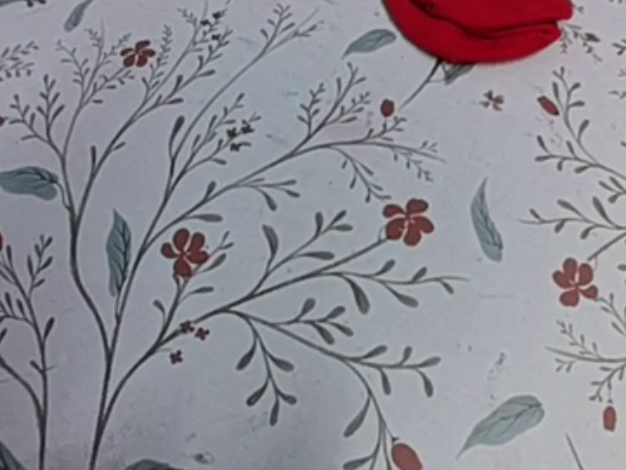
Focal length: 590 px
<question>Estimate, in the real 3D scene, the distance from the point at (136, 321) to the point at (210, 77). Answer in inches.</question>
<answer>3.8</answer>
<question>How far is the point at (47, 441) from me, looking through this camera in inches?</question>
<answer>6.0</answer>
<question>I want to know how far the point at (481, 401) is from the camera. Answer in inches.</question>
<answer>6.7</answer>
